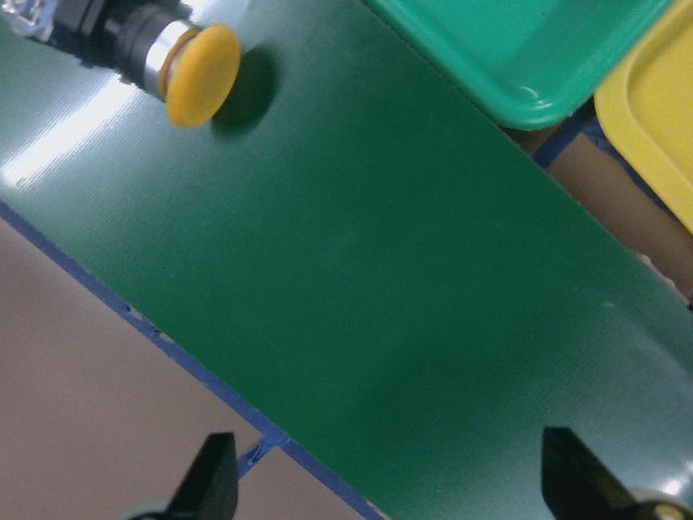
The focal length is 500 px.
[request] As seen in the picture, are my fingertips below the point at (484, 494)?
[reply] no
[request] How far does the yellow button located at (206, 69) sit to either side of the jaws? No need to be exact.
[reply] 6 cm left
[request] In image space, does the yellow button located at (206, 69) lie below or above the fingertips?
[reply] above
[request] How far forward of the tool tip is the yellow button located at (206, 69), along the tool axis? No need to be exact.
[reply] approximately 2 cm
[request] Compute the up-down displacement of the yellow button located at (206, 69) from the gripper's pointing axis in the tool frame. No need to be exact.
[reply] 12 cm up
